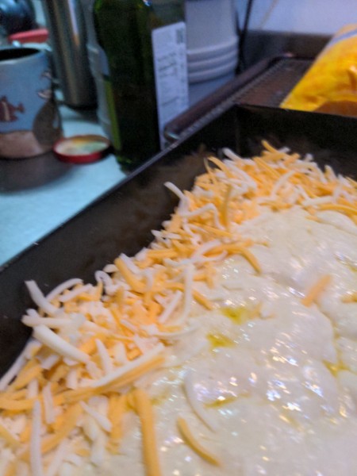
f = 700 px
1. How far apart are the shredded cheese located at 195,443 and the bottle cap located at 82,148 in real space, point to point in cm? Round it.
35cm
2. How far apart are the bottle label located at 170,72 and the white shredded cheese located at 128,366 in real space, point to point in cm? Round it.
26cm
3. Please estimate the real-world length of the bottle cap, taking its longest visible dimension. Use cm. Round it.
5cm
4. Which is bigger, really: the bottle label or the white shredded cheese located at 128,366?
the bottle label
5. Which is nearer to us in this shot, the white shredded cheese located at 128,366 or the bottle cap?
the white shredded cheese
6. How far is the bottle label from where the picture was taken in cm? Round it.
52cm
